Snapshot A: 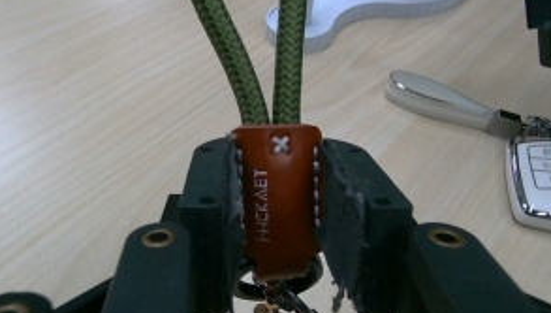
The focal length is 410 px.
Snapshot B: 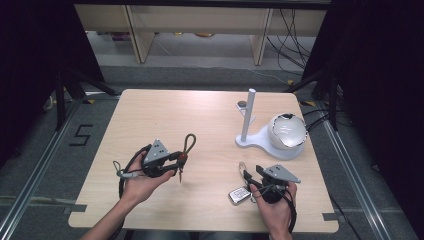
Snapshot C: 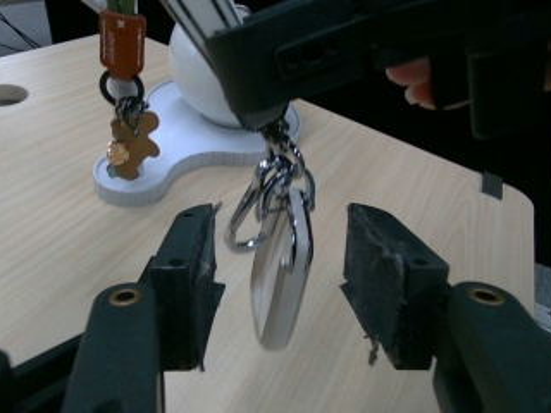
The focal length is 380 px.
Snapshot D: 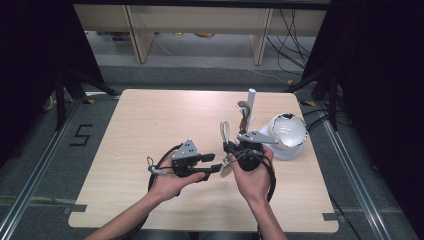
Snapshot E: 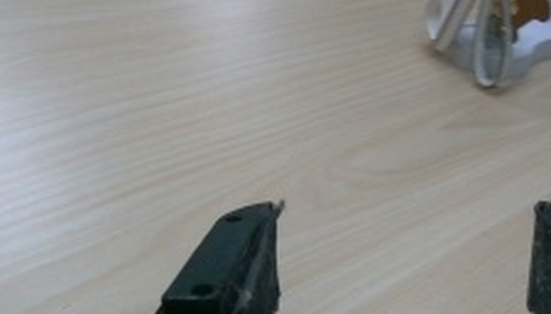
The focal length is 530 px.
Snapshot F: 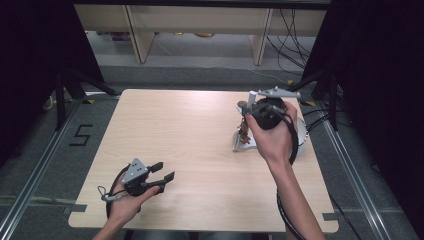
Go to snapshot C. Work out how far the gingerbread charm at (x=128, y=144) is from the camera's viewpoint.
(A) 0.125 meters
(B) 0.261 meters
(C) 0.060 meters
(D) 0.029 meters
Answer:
(B) 0.261 meters
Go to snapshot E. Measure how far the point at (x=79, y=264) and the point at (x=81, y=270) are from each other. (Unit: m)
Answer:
0.004 meters
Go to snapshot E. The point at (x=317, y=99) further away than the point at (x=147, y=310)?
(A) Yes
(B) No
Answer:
(A) Yes
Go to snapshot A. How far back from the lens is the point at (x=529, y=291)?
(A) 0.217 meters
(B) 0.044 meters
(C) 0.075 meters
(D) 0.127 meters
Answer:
(A) 0.217 meters
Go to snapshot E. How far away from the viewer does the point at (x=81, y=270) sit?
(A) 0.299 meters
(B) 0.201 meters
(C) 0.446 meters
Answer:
(B) 0.201 meters
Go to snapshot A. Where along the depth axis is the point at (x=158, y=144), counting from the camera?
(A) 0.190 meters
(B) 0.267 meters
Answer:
(B) 0.267 meters
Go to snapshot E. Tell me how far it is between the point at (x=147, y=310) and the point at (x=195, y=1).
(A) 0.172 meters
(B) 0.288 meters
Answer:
(B) 0.288 meters
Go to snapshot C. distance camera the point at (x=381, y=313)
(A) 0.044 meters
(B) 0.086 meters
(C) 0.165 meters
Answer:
(B) 0.086 meters
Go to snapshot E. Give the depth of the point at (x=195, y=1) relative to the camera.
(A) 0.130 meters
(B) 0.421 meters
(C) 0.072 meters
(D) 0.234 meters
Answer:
(B) 0.421 meters
